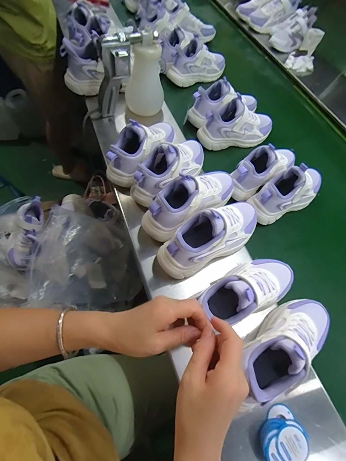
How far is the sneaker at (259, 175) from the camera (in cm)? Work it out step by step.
Edge pixels: (231, 197), (292, 151)
Real size across the line of sight ≈ 19.4 cm
Apparent size = √((292 - 231)² + (197 - 151)²) = 76 px
Focal length ≈ 240 px
Distance from the camera = focal length · real size / apparent size = 240 · 19.4 / 76 = 61.3 cm
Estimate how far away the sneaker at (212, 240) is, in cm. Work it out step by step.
Edge pixels: (158, 264), (256, 212)
Real size across the line of sight ≈ 21.7 cm
Apparent size = √((256 - 158)² + (264 - 212)²) = 111 px
Distance from the camera = focal length · real size / apparent size = 240 · 21.7 / 111 = 46.9 cm
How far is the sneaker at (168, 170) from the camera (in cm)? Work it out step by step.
Edge pixels: (130, 193), (202, 146)
Real size across the line of sight ≈ 19.5 cm
Apparent size = √((202 - 130)² + (193 - 146)²) = 86 px
Distance from the camera = focal length · real size / apparent size = 240 · 19.5 / 86 = 54.4 cm
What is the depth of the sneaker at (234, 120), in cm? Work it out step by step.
Edge pixels: (198, 129), (271, 129)
Real size across the line of sight ≈ 21.3 cm
Apparent size = 271 - 198 = 73 px
Distance from the camera = focal length · real size / apparent size = 240 · 21.3 / 73 = 70.0 cm
